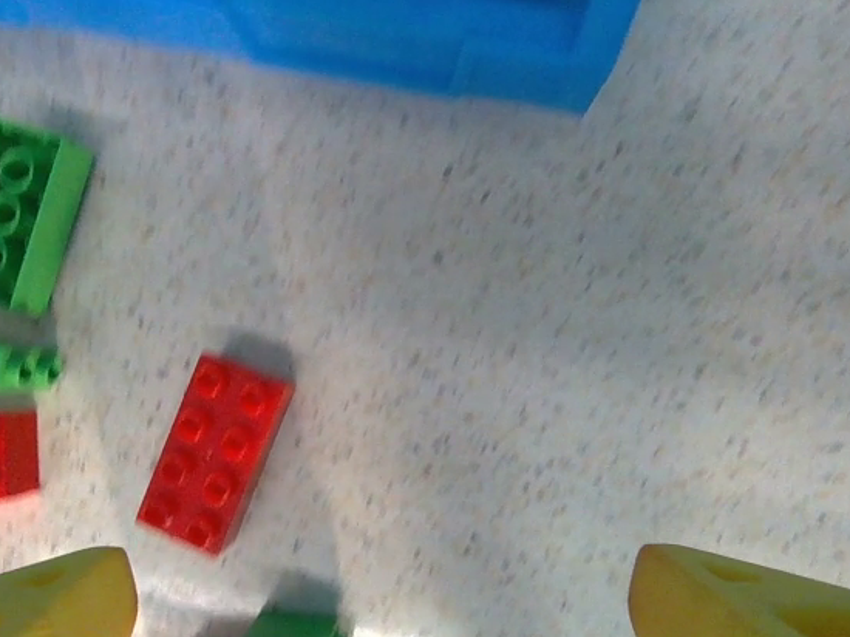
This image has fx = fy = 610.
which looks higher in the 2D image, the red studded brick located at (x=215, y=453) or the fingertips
The red studded brick located at (x=215, y=453)
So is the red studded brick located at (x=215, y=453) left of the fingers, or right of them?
Left
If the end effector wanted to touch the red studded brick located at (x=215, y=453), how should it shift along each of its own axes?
Left by 5.4 cm, down by 4.8 cm, forward by 9.8 cm
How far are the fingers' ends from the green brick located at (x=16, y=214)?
20.1 cm
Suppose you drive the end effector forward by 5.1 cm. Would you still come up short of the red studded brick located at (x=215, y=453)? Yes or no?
Yes
